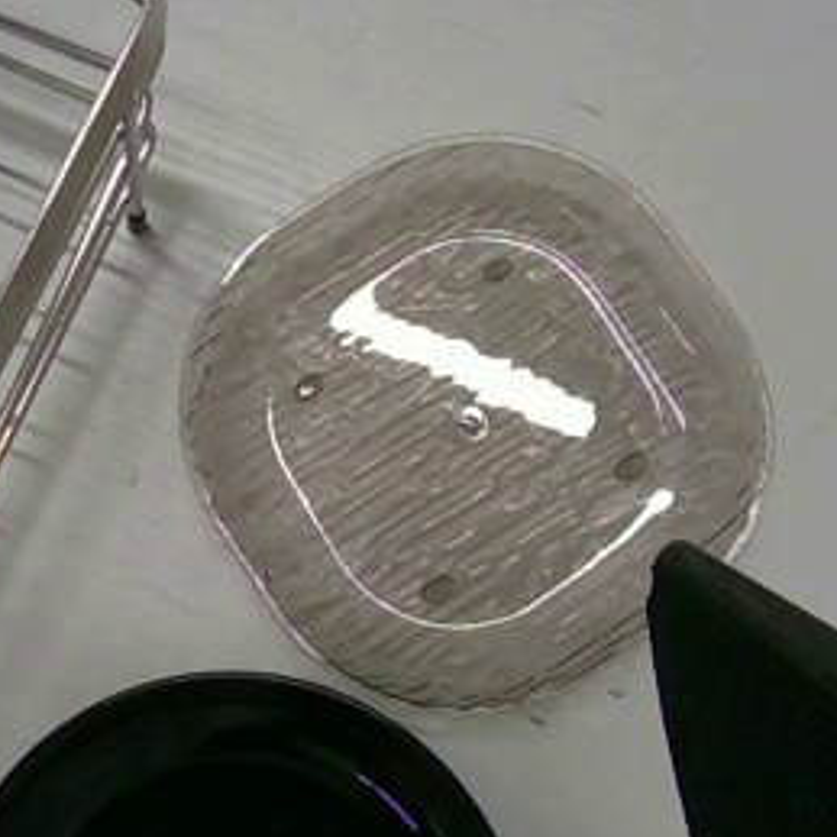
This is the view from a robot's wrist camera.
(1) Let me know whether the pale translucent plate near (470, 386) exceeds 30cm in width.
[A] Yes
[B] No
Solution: B
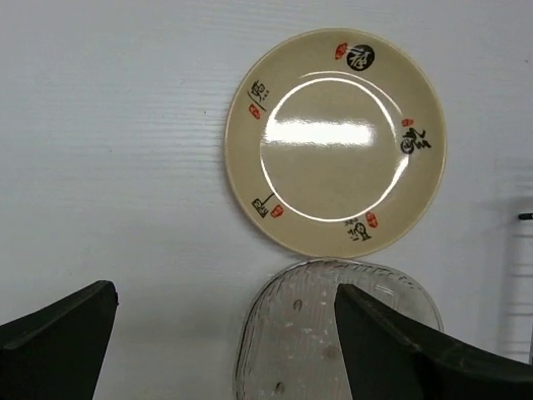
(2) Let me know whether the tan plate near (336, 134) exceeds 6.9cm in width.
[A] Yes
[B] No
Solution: A
